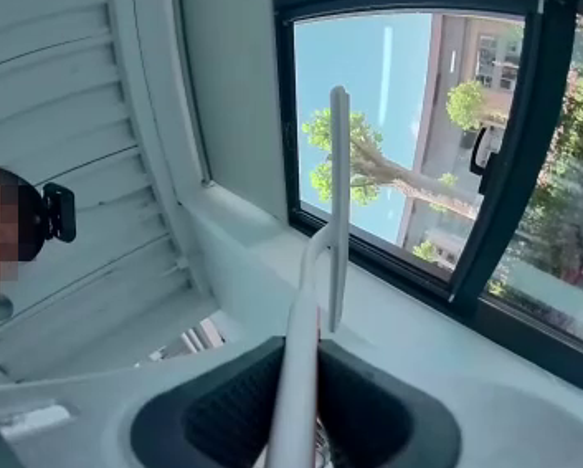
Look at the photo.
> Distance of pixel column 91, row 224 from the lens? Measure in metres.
approx. 1.405 m
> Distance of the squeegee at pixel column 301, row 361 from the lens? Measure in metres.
approx. 0.099 m
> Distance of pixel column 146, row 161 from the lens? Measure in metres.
approx. 1.419 m
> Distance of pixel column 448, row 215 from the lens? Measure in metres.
approx. 0.658 m
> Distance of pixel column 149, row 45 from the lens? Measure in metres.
approx. 1.037 m
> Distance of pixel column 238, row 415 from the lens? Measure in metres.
approx. 0.077 m
